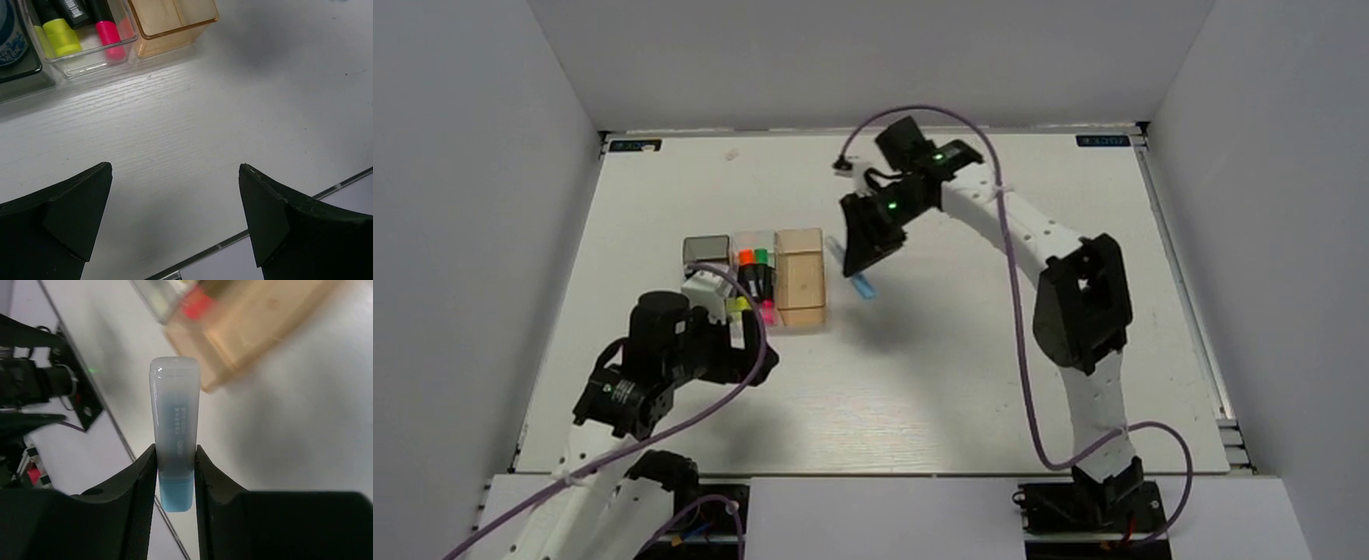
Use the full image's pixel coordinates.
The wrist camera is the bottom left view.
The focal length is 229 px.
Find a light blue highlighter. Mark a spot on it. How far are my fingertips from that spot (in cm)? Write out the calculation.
Where the fingertips would meet: at (176, 448), depth: about 14.9 cm
Light blue highlighter: at (173, 396), depth: about 11.0 cm
Forward = object depth - fingertip depth = 11.0 - 14.9 = -3.9 cm
Right of the fingertips: about 0.0 cm
Down from the fingertips: about -2.9 cm
Straight-line distance = sqrt(forward^2 + right^2 + down^2) = sqrt((-3.9)^2 + 0.0^2 + (-2.9)^2) = 4.9 cm
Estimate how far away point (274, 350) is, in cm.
22.8
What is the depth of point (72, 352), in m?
0.459
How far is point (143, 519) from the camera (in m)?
0.091
